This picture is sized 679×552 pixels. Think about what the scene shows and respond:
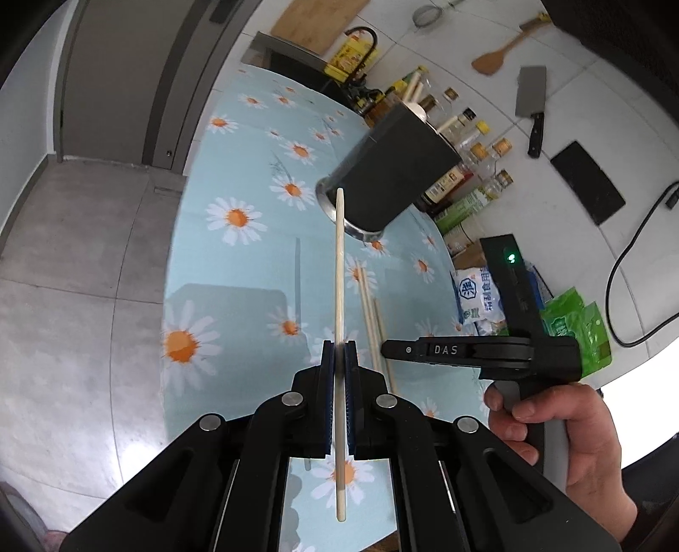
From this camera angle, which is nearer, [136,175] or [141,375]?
[141,375]

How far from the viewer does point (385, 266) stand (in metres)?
0.346

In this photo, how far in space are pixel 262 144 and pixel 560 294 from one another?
559 mm

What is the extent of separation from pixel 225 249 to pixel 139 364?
88.2cm

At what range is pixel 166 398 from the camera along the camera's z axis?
0.422 ft

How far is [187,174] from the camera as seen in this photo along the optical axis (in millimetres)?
1224

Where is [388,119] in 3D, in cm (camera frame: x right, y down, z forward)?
(5.2, -18.3, 24.7)

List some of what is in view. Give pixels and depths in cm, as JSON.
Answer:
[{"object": "dark cup", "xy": [399, 170], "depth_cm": 26.6}]

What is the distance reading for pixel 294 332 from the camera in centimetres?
21.5

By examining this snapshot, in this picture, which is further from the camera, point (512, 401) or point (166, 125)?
point (166, 125)

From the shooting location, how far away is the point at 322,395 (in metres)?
0.083

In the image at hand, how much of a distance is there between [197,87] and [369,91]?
77.4 centimetres

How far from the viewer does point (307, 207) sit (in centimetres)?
30.8

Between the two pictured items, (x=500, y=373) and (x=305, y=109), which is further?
(x=305, y=109)

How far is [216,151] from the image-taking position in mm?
259

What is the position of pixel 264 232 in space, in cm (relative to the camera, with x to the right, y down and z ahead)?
(-7.6, -5.1, 24.8)

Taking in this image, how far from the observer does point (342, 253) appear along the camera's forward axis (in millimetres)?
149

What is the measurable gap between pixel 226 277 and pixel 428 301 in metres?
0.281
